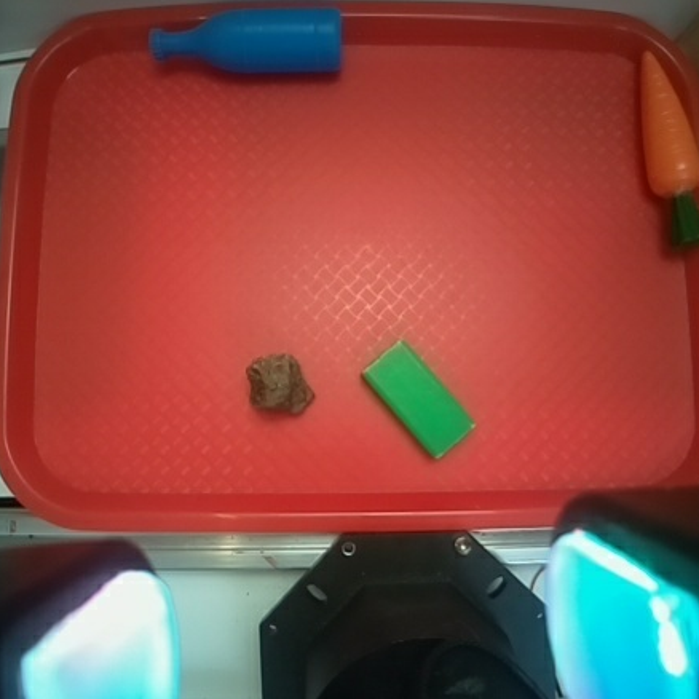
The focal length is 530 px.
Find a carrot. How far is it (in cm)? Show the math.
Pixel: (669, 128)
Edge pixels: (644, 153), (694, 146)
Apparent span = √((694 - 644)² + (153 - 146)²) = 50 px
Real span ≈ 3.0 cm
Depth = focal length · real span / apparent span = 530 · 3.0 / 50 = 31.8 cm
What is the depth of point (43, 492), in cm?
29.1
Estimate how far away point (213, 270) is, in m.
0.316
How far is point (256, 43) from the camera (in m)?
0.298
